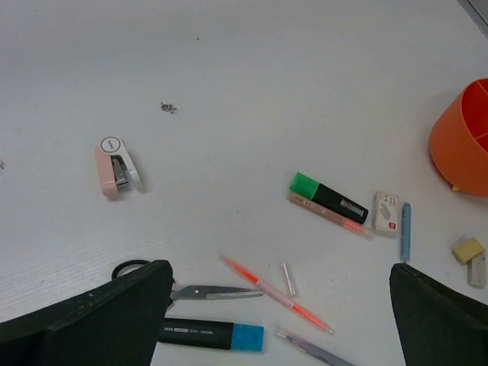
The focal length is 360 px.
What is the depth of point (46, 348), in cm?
7.5
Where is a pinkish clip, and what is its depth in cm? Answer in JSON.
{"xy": [116, 166], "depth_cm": 39.9}
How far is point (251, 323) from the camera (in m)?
0.387
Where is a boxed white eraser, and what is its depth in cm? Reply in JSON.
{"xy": [385, 211], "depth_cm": 46.1}
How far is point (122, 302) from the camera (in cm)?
10.8
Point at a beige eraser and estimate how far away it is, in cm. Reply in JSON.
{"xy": [469, 250], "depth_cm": 46.5}
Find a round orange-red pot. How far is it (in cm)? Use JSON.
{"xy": [453, 157], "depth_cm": 47.5}
